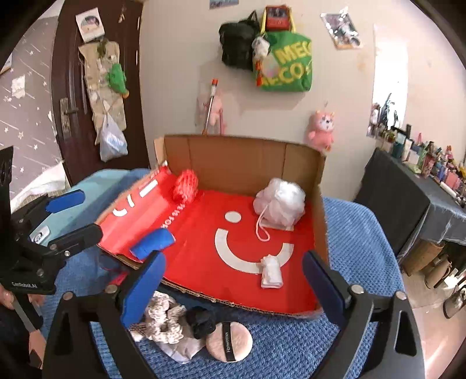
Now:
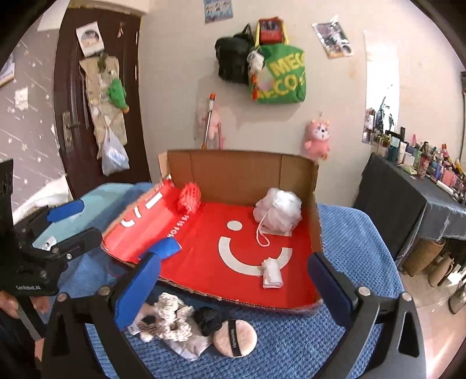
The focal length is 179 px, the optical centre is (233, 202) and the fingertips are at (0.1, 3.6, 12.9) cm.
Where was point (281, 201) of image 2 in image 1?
[284, 192]
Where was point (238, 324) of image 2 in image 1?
[233, 327]
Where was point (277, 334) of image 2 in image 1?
[274, 338]
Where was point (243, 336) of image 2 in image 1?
[238, 340]
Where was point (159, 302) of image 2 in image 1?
[150, 300]
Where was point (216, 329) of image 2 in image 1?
[209, 331]
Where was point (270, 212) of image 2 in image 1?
[272, 204]
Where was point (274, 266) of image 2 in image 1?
[274, 264]
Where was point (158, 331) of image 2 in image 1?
[147, 332]
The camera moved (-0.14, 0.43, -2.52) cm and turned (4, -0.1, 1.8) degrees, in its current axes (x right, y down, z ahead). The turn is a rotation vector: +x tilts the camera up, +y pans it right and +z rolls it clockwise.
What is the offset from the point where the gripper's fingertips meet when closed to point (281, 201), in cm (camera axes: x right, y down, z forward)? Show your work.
In image 1: (284, 192)
Lens distortion: small
Corrected for the turn = (284, 192) rotated by (-4, 0.1, -1.8) degrees = (284, 203)
Disparity in x = 284 − 281 = 3 px, too small to triangulate
Depth by eye ≈ 33.0 cm
Right of the camera ≈ 9.2 cm
Down from the camera ≈ -0.3 cm
Offset = (right, down, depth) − fingertips = (9.2, -0.3, 33.0) − (0.1, 3.6, 12.9) = (9.1, -3.9, 20.1) cm
If I closed now, would that point be between the fingertips? no
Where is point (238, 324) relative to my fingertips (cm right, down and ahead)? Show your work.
In image 1: (233, 327)
Lens distortion: noticeable, but triangulation still works here
Corrected for the turn = (233, 327) rotated by (-4, 0.1, -1.8) degrees = (238, 347)
Disparity in y = 347 − 324 = 23 px
Pixels from centre = 347 − 202 = 145 px
Depth = (focal length × move down − pixels from centre × move ahead) / disparity = (179 × 0.43 − 145 × (-2.52)) / 23 = (76.97 − (-365.4)) / 23 = 442.37 / 23 = 19.2 cm
Right of the camera ≈ 0.7 cm
Down from the camera ≈ 15.8 cm
Offset = (right, down, depth) − fingertips = (0.7, 15.8, 19.2) − (0.1, 3.6, 12.9) = (0.6, 12.2, 6.3) cm
If I closed now, would that point be between the fingertips? no
